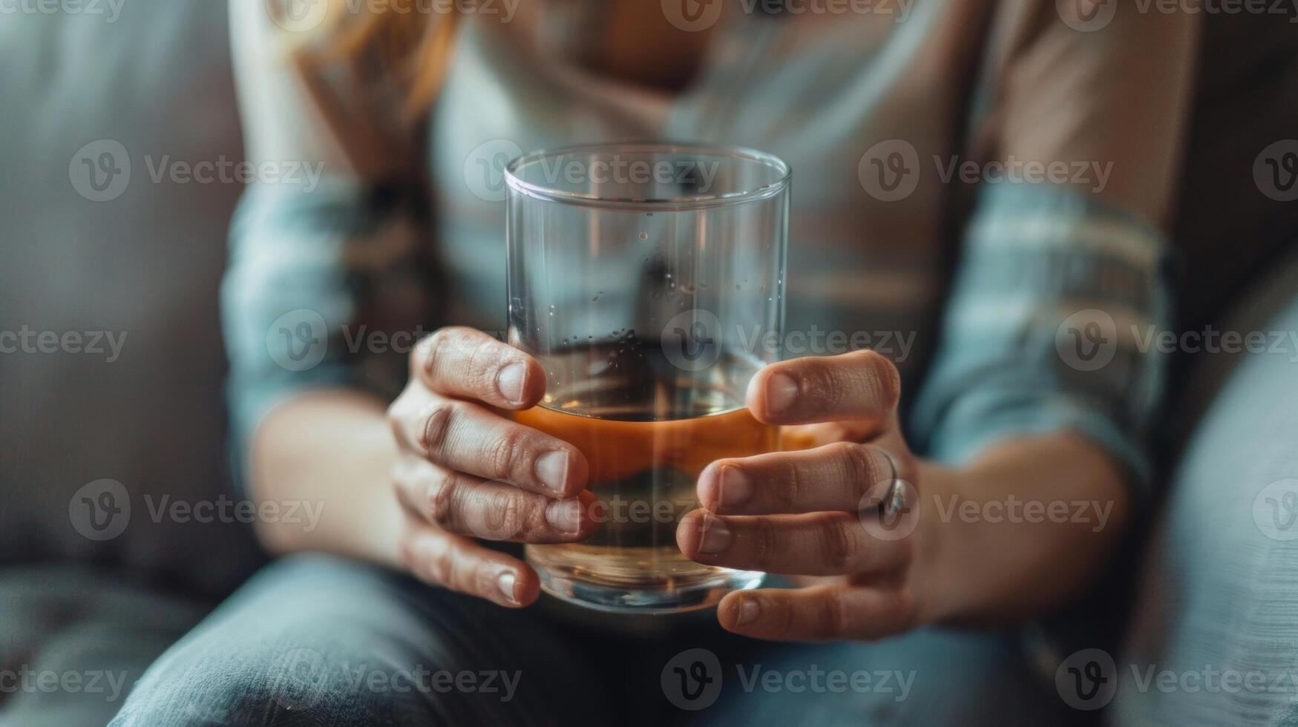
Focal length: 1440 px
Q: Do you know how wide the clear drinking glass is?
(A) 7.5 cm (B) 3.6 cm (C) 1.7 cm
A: A
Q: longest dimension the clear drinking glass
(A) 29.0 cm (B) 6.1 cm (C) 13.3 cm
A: C
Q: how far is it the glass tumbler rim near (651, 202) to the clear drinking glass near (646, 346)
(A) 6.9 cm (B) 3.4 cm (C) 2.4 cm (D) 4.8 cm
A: D
